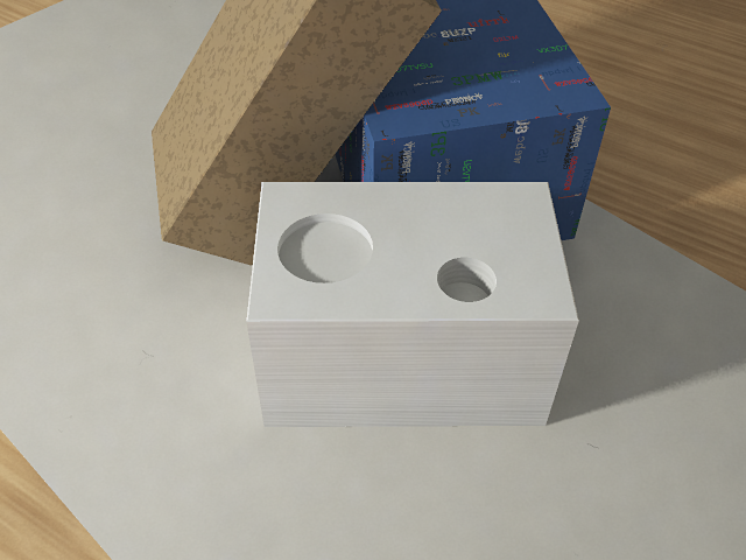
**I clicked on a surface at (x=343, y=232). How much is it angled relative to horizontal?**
0 deg

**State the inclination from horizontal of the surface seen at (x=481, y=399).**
90 deg

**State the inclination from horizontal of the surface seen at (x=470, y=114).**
0 deg

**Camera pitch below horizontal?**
49 deg

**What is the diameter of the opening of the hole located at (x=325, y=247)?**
2.8 centimeters

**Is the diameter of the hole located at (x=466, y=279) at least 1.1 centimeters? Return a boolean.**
true

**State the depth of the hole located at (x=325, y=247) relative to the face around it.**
0.4 centimeters

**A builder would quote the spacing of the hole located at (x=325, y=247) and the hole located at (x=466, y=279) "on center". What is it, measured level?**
4.3 centimeters

